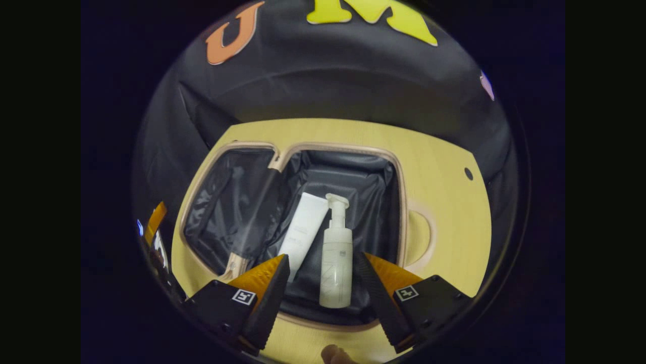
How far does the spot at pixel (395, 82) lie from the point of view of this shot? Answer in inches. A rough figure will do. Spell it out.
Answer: Fourteen inches.
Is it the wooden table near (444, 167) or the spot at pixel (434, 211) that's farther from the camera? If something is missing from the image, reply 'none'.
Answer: The wooden table near (444, 167).
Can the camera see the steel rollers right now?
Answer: No.
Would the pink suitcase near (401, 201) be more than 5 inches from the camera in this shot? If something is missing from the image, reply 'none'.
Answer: Yes.
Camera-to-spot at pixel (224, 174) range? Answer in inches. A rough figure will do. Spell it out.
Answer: Fourteen inches.
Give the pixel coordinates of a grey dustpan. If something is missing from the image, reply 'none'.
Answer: none
